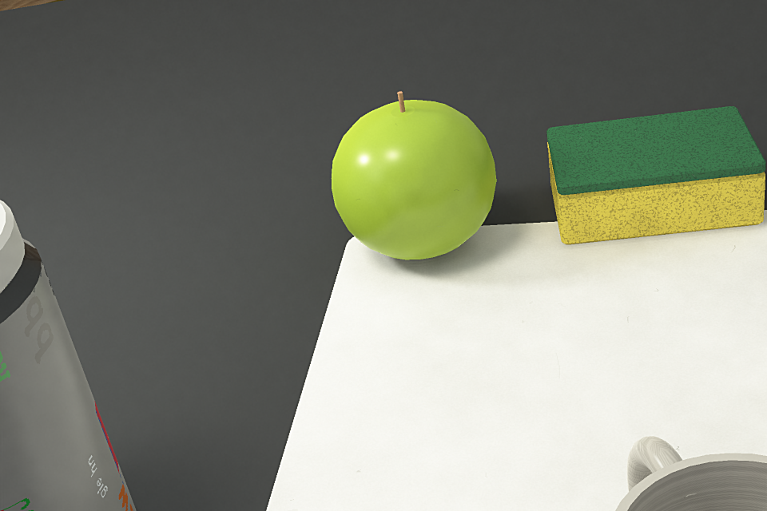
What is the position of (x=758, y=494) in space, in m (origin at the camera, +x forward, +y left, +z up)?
(0.321, -0.108, -0.069)

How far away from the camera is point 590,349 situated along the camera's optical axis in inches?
19.43

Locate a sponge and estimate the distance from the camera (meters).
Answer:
(655, 176), 0.541 meters

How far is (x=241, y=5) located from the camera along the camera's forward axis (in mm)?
960

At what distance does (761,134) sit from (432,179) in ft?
0.733

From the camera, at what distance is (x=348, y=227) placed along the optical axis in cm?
56.2

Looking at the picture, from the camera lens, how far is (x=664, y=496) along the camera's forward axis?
1.045ft

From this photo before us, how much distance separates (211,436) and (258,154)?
0.268 meters

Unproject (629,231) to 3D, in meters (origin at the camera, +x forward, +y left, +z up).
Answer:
(0.558, -0.124, 0.012)

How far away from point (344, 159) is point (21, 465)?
0.778ft

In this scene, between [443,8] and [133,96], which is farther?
[443,8]

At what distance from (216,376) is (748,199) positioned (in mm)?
273

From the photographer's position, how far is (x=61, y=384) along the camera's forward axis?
37.5 centimetres

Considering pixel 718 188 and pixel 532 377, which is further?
pixel 718 188

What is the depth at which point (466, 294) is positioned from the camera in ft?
1.783

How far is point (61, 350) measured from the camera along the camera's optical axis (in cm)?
37.7

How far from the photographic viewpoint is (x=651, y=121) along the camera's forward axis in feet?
1.928

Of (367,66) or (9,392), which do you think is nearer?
(9,392)
